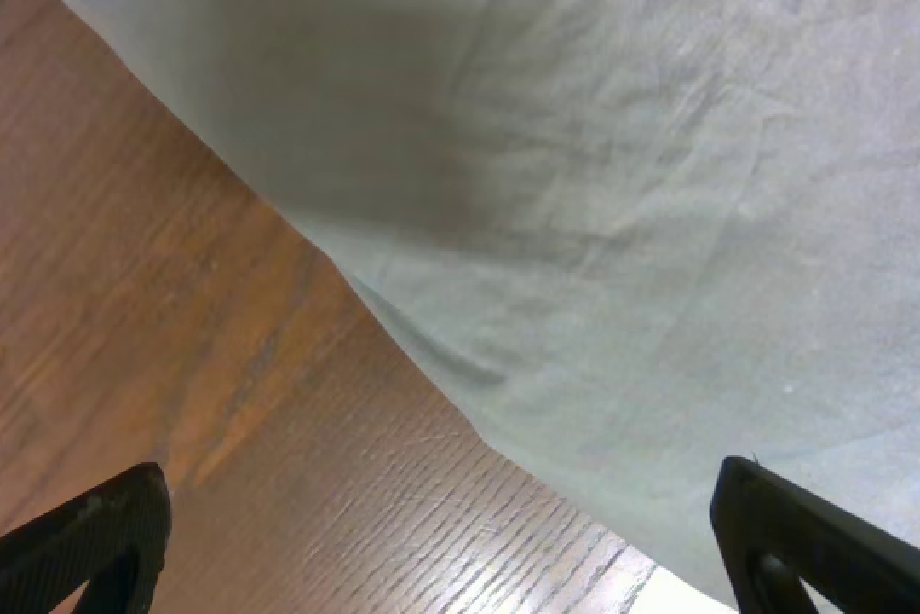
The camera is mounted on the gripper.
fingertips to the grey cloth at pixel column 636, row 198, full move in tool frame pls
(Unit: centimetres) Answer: right by 6.6, then up by 2.7, then forward by 11.2
